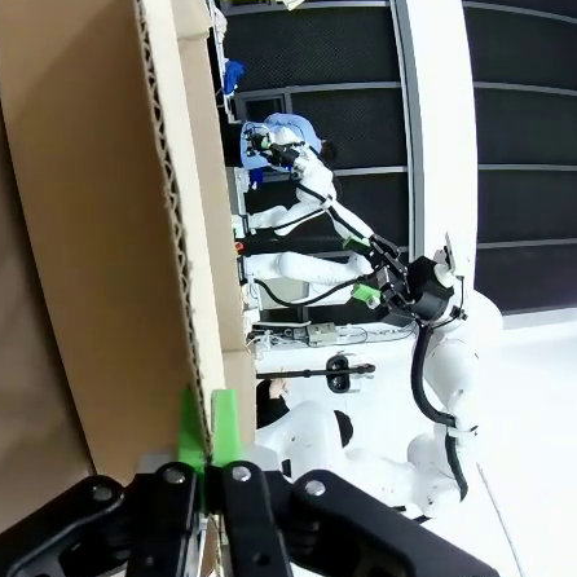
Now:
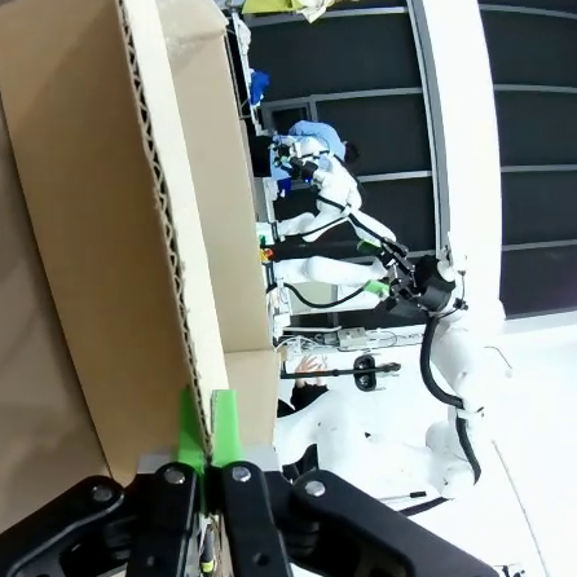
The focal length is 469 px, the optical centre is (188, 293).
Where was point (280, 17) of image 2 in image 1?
[258, 6]
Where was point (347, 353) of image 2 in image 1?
[317, 350]
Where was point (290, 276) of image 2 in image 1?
[261, 271]
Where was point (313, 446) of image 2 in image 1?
[287, 462]
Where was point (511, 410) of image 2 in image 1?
[484, 410]
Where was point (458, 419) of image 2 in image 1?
[448, 437]
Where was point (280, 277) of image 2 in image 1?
[250, 273]
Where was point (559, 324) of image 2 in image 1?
[533, 323]
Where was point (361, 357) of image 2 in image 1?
[334, 358]
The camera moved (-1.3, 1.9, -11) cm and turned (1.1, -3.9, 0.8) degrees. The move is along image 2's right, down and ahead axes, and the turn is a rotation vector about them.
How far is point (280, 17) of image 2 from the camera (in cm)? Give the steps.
Same point in image 1: (258, 6)
Lens distortion: too large to triangulate
Depth ≈ 398.7 cm
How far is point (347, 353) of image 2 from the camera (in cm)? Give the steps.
Same point in image 1: (317, 350)
Lens distortion: too large to triangulate
Depth ≈ 496.6 cm
